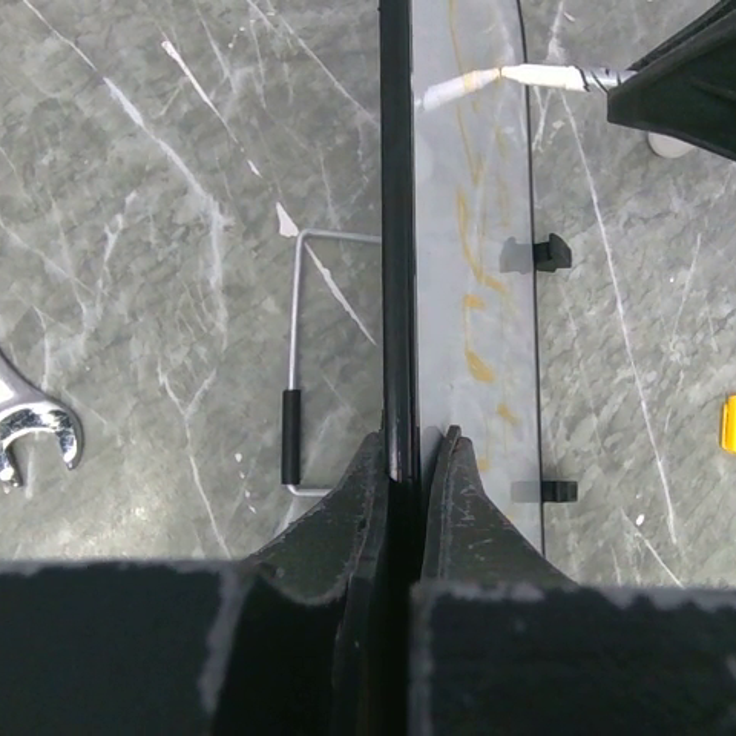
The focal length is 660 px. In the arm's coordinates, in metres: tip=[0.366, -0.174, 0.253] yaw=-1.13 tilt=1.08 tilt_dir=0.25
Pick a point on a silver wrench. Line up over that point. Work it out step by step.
Silver wrench: pixel (20, 413)
Going straight down, the gripper lands at: (303, 467)
Gap right in the image ≈ -0.140 m
Gap up in the image ≈ 0.024 m
Image right, in the arm's axes = (cos(yaw), sin(yaw)) = (cos(-1.13), sin(-1.13)) = (0.427, -0.904)
Image up, in the arm's axes = (-sin(yaw), cos(yaw)) = (0.904, 0.427)
Move = gap right · image right + gap up · image up = -0.140 · (0.427, -0.904) + 0.024 · (0.904, 0.427) = (-0.038, 0.137) m
New position = tip + move = (0.366, -0.174) + (-0.038, 0.137) = (0.328, -0.037) m
Distance to move = √((-0.038)² + 0.137²) = 0.142 m
Lined up before moving (within 0.02 m)? 0.142 ≥ 0.02, so no
